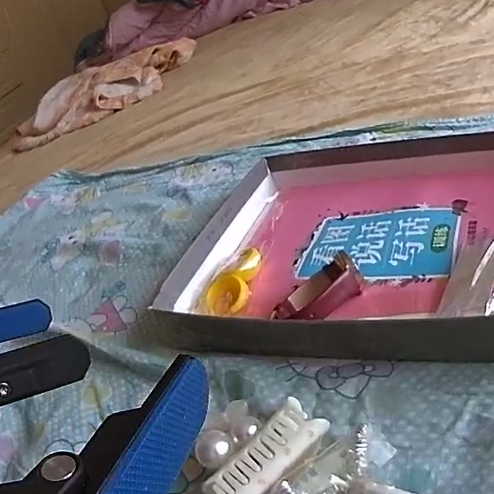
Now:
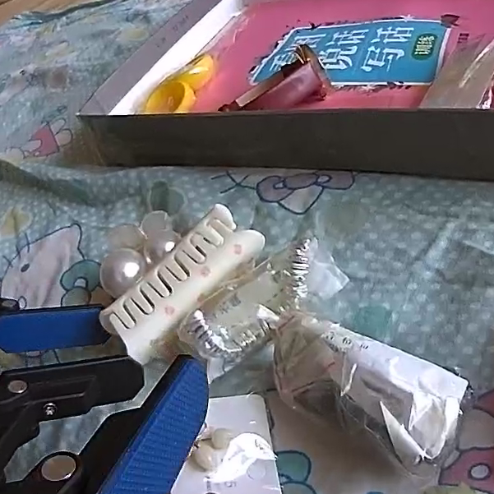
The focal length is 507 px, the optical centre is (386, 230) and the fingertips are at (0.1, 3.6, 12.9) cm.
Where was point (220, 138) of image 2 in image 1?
[279, 336]
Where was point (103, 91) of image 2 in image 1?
[168, 285]
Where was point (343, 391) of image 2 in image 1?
out of view
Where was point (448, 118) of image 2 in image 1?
[464, 321]
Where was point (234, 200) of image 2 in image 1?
[298, 388]
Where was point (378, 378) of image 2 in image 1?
out of view
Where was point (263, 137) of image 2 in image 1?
[315, 334]
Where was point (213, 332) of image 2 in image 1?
out of view
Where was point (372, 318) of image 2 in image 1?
[416, 476]
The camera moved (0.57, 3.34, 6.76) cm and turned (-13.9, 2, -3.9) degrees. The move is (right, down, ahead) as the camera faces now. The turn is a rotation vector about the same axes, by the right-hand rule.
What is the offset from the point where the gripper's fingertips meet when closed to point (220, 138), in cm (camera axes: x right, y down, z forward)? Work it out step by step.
Match in image 1: (279, 336)
Lens distortion: too large to triangulate
Estimated depth ≈ 24.3 cm
Right of the camera ≈ -8.4 cm
Down from the camera ≈ -4.6 cm
From the fingertips = (right, down, depth) - fingertips = (-8.4, -4.6, 24.3) - (0.1, 3.6, 12.9) = (-8.5, -8.2, 11.4) cm
Is that point where the fingertips would close? no
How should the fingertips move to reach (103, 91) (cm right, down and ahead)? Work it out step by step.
Match in image 1: (168, 285)
Lens distortion: too large to triangulate
Estimated depth ≈ 27.9 cm
Right of the camera ≈ -18.1 cm
Down from the camera ≈ -8.9 cm
From the fingertips = (right, down, depth) - fingertips = (-18.1, -8.9, 27.9) - (0.1, 3.6, 12.9) = (-18.2, -12.5, 15.0) cm
Is that point where the fingertips would close? no
